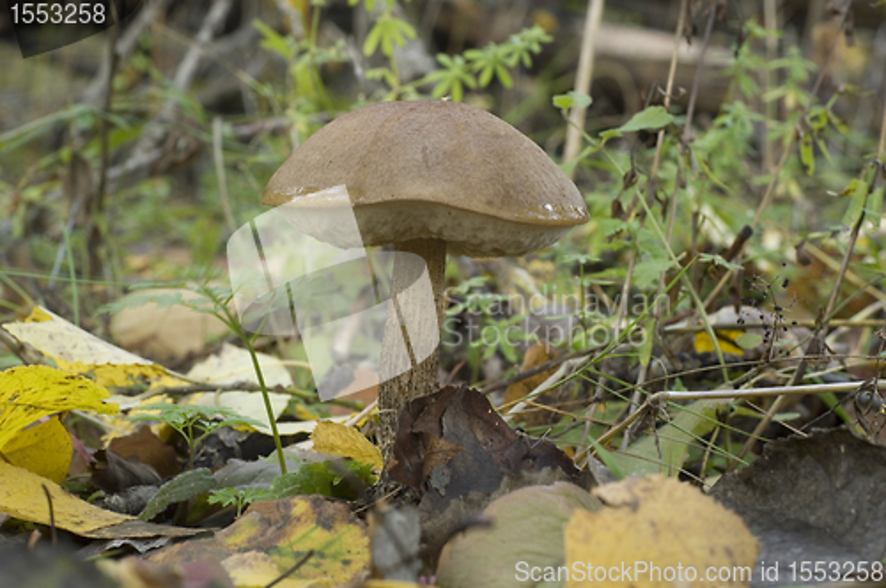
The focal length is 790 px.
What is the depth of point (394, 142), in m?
0.26
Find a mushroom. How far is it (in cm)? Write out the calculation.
Location: (426, 208)
Edge pixels: (383, 452), (465, 105)
Span in the image = sqrt((465 - 383)^2 + (452 - 105)^2) = 357 px
Physical span ≈ 12.1 cm
Distance from the camera = focal length * physical span / span in the image = 790 * 12.1 / 357 = 26.8 cm
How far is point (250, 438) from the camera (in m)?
0.35
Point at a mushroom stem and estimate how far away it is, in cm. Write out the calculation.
Location: (419, 328)
Edge pixels: (385, 463), (426, 239)
Span in the image = sqrt((426 - 385)^2 + (463 - 239)^2) = 228 px
Physical span ≈ 8.9 cm
Distance from the camera = focal length * physical span / span in the image = 790 * 8.9 / 228 = 30.8 cm
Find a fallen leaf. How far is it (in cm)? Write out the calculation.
Location: (474, 443)
Edge pixels: (396, 441), (571, 461)
Span in the image = sqrt((571 - 396)^2 + (461 - 441)^2) = 176 px
Physical span ≈ 5.9 cm
Distance from the camera = focal length * physical span / span in the image = 790 * 5.9 / 176 = 26.5 cm
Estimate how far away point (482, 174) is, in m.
0.26
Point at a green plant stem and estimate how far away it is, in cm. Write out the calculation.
Location: (261, 381)
Edge pixels: (225, 305), (286, 471)
Span in the image = sqrt((286 - 225)^2 + (471 - 305)^2) = 177 px
Physical span ≈ 5.3 cm
Distance from the camera = focal length * physical span / span in the image = 790 * 5.3 / 177 = 23.7 cm
